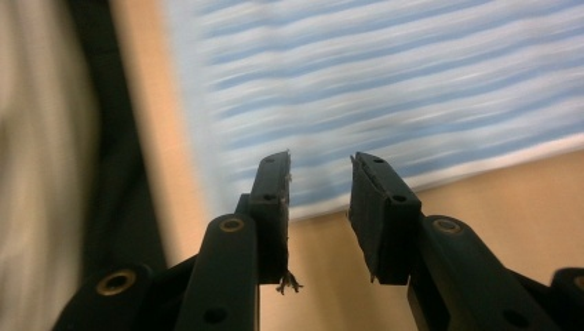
Relative to the camera, the cloth located at (384,83) sits at a depth of one hundred eighty-three millimetres.
Relative to the camera, the surface at (64,206) sits at a depth of one hundred seventy-seven millimetres.
Relative to the camera, the surface at (163,302) sits at a depth of sixty-two millimetres.
Relative to the camera, the surface at (294,42) sits at a depth of one hundred ninety-one millimetres.
